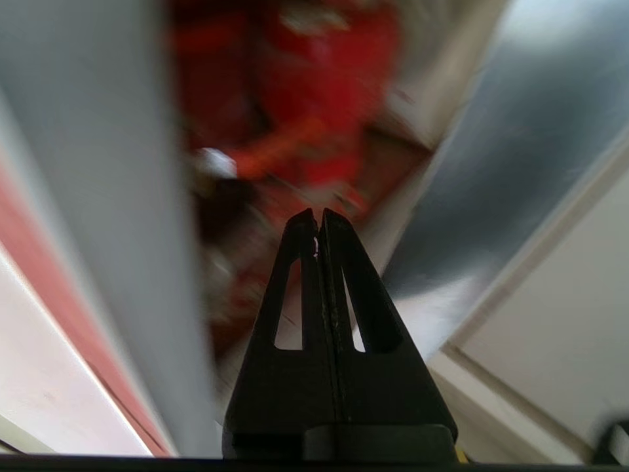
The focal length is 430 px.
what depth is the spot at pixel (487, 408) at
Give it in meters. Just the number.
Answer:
1.31
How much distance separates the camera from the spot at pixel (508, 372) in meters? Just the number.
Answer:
1.17
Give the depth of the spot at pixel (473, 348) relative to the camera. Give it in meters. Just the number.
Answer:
1.19
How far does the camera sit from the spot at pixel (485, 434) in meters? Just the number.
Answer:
1.32
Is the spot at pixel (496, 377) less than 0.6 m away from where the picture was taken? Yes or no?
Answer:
No.
